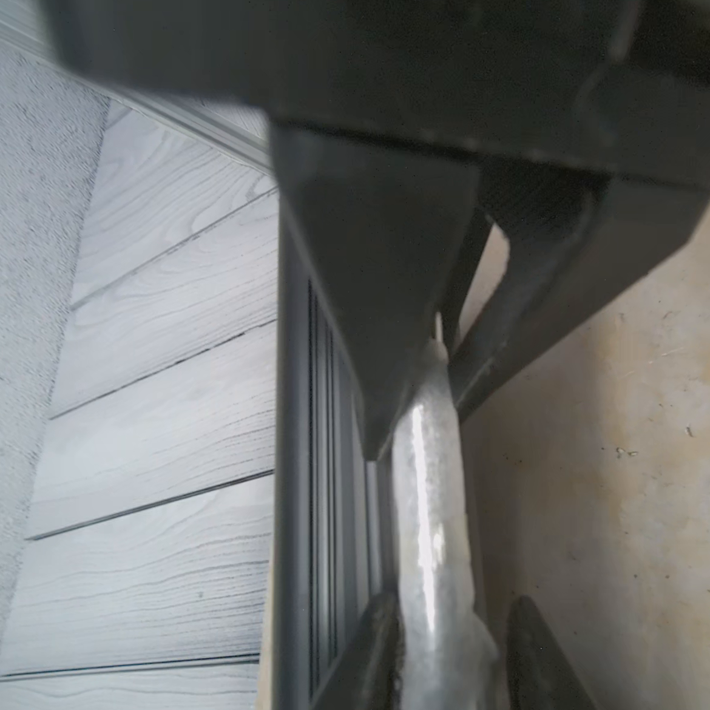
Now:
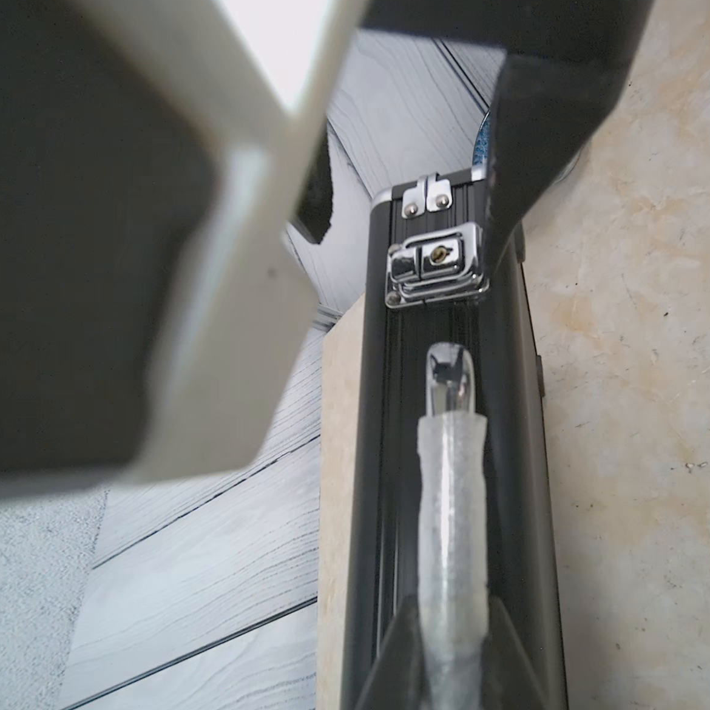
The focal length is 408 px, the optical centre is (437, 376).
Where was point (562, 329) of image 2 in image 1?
hidden
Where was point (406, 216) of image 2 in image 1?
moved
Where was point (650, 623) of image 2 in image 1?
[543, 583]
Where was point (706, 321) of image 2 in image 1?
[683, 297]
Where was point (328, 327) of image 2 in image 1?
hidden
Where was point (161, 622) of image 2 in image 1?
[125, 475]
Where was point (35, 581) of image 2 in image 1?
out of view
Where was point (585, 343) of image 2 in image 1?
hidden
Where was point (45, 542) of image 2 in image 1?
[3, 389]
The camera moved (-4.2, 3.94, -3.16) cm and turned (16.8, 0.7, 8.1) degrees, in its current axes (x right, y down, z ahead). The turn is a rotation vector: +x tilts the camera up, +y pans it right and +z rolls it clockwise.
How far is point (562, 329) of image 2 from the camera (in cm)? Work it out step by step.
Match in image 1: hidden, so can't triangulate
Depth: about 33.2 cm
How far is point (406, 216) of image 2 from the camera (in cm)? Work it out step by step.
Match in image 1: it moved, so can't triangulate
Depth: about 16.8 cm
